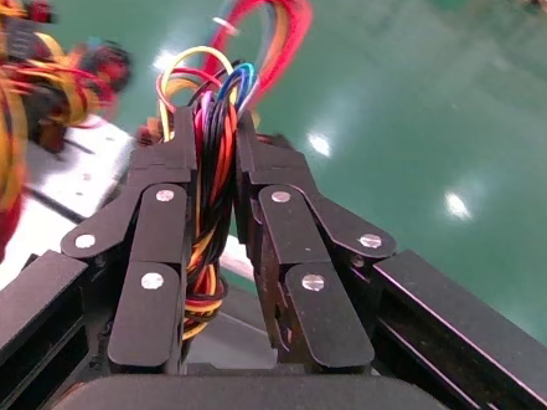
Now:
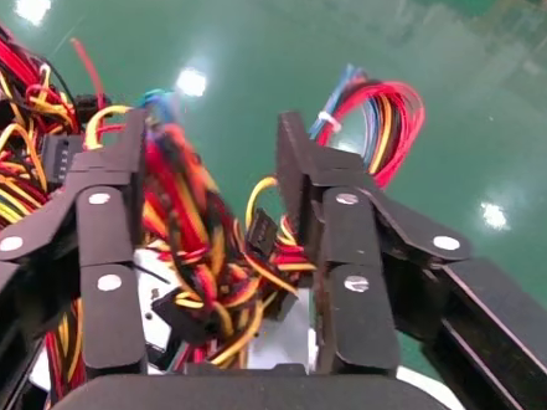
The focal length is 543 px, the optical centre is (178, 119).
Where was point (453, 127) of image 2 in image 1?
[421, 114]
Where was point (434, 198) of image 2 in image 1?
[398, 180]
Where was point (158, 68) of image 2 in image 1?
[135, 41]
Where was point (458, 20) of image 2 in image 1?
[432, 12]
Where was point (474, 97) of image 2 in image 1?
[443, 87]
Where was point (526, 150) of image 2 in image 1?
[489, 140]
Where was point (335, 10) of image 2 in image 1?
out of view
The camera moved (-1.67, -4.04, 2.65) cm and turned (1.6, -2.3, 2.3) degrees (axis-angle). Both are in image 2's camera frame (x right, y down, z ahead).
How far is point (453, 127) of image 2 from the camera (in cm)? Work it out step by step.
Match in image 1: (421, 114)
Lens distortion: small
Corrected for the turn = (421, 114) rotated by (-1.6, 2.3, -2.3) degrees = (448, 119)
Shift in y = 119 - 127 = -8 px, too small to triangulate
Depth by eye ~ 261.1 cm
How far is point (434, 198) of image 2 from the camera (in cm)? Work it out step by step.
Match in image 1: (398, 180)
Lens distortion: small
Corrected for the turn = (398, 180) rotated by (-1.6, 2.3, -2.3) degrees = (427, 187)
Shift in y = 187 - 198 = -11 px
Pixels from centre = 187 - 119 = 68 px
Depth = (focal length * move down - pixels from centre * move ahead) / shift = (543 * (-4.04) - 68 * 2.65) / (-11) = (-2193.72 - 180.2) / (-11) = -2373.92 / (-11) = 215.8 cm
